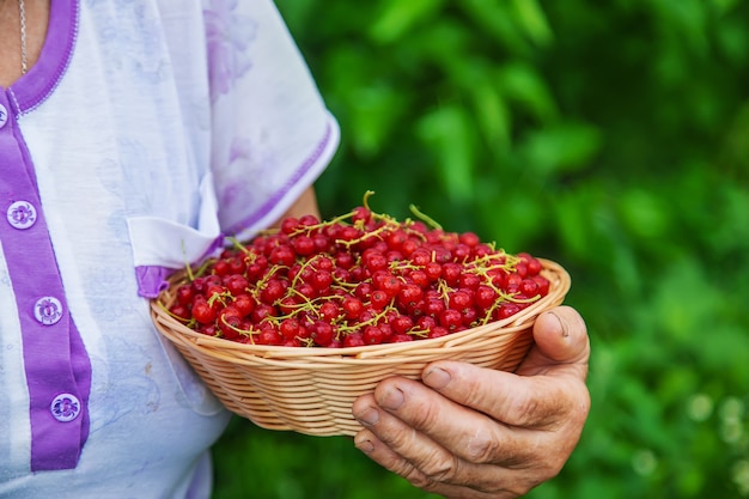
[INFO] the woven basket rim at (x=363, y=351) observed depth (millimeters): 620
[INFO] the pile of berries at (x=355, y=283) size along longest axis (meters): 0.183
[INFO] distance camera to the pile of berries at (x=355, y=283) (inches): 27.2
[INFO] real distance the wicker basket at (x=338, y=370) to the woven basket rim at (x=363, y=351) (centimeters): 1.5
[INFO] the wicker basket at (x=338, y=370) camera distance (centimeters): 62.1
